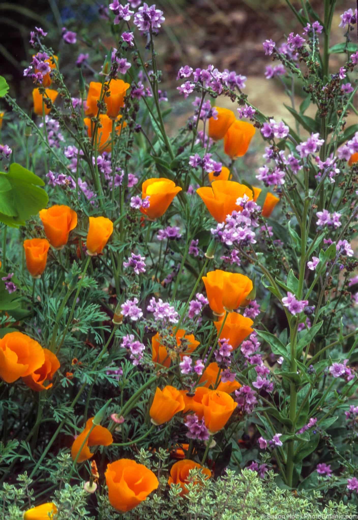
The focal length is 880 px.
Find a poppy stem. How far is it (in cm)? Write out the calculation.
Location: (206, 450)
Endpoints: (201, 465), (211, 435)
Size in pixels = sqrt((211 - 201)**2 + (465 - 435)**2) = 32 px
True size ~ 2.8 cm
Distance = focal length * true size / size in pixels = 880 * 2.8 / 32 = 77.0 cm
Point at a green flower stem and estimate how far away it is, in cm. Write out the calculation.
Location: (73, 305)
Endpoints: (57, 353), (89, 255)
Size in pixels = sqrt((89 - 57)**2 + (353 - 255)**2) = 103 px
True size ~ 8.9 cm
Distance = focal length * true size / size in pixels = 880 * 8.9 / 103 = 76.0 cm
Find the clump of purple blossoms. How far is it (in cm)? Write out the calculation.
Location: (133, 348)
Endpoints: (126, 334), (139, 363)
Size in pixels = sqrt((139 - 126)**2 + (363 - 334)**2) = 32 px
True size ~ 2.7 cm
Distance = focal length * true size / size in pixels = 880 * 2.7 / 32 = 74.2 cm
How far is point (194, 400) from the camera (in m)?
0.787
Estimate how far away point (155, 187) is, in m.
0.800
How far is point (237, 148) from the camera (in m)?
0.922
